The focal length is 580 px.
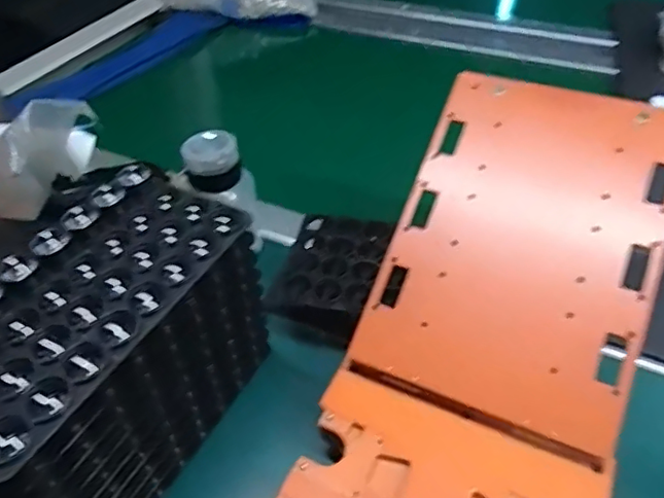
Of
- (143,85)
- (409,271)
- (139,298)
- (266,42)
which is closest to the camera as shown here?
(139,298)

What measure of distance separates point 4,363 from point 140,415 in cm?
8.0

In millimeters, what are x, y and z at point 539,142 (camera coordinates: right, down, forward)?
(145, -75, 414)

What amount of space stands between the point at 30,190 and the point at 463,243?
0.41 meters

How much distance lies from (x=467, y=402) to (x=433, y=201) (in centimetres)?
13.8

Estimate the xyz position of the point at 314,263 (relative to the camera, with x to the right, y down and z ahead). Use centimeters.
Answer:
(-1.4, 1.2, 45.6)

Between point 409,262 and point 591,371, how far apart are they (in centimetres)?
12.7

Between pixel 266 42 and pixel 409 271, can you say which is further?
pixel 266 42

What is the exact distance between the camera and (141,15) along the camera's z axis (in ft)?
3.12

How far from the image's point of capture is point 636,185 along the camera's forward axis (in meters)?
0.39

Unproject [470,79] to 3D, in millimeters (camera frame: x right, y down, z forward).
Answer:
(105, -128, 444)

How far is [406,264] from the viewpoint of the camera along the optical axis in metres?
0.40

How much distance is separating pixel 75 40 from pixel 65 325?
73.4cm

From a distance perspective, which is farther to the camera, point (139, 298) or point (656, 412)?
point (656, 412)

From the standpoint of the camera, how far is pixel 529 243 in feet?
1.28

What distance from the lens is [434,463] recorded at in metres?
0.35

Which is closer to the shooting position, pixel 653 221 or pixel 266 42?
pixel 653 221

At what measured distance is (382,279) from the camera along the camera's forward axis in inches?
15.95

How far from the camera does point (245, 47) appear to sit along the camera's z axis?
897 millimetres

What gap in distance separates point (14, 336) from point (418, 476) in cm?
23.9

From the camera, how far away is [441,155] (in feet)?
1.39

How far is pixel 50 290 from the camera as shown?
31.8 cm

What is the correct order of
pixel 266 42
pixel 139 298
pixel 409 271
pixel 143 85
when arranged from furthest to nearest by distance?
pixel 266 42 → pixel 143 85 → pixel 409 271 → pixel 139 298
